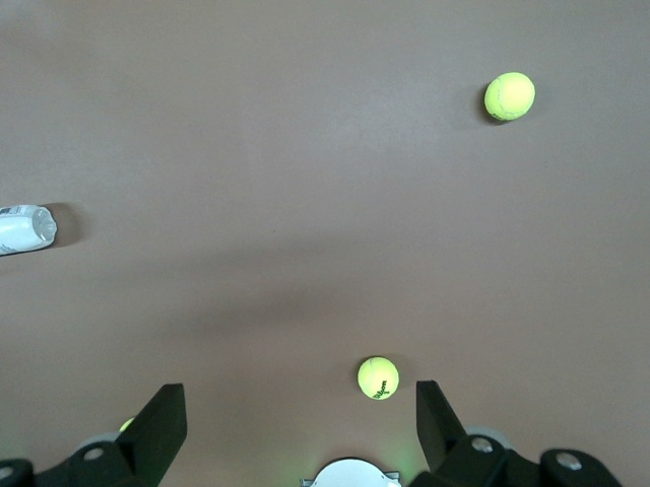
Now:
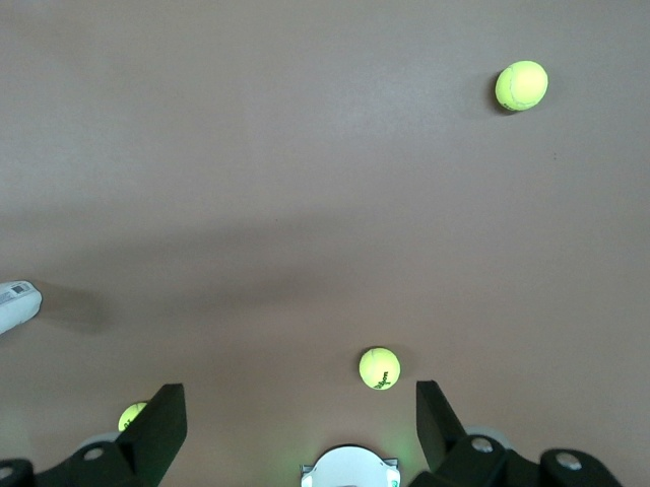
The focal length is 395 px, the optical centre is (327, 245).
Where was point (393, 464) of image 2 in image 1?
[395, 477]
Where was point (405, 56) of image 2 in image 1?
[396, 70]
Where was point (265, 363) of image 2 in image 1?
[264, 374]
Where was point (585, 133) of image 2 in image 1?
[574, 141]
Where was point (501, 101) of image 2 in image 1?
[490, 112]
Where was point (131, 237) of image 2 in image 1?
[131, 250]
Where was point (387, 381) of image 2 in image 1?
[386, 391]
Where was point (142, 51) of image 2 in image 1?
[143, 69]
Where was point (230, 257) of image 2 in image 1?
[228, 268]
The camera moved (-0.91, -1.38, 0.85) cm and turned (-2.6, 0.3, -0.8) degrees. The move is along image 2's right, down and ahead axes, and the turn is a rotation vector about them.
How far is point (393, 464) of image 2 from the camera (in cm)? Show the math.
Match in image 1: (395, 477)
Lens distortion: small
Without the rotation = (395, 477) rotated by (2.6, -0.3, 0.8) degrees = (388, 454)
Disparity in y = 454 - 464 = -10 px
Pixels from centre = 454 - 245 = 209 px
Depth = (focal length * move down - pixels from centre * move ahead) / disparity = (395 * (-1.38) - 209 * 0.85) / (-10) = (-545.1 - 177.65) / (-10) = -722.75 / (-10) = 72.3 cm
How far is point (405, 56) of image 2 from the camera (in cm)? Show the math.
Match in image 1: (396, 70)
Lens distortion: small
Without the rotation = (396, 70) rotated by (2.6, -0.3, 0.8) degrees = (398, 49)
Disparity in x = 398 - 405 = -7 px, too small to triangulate
Estimated depth: about 57.5 cm
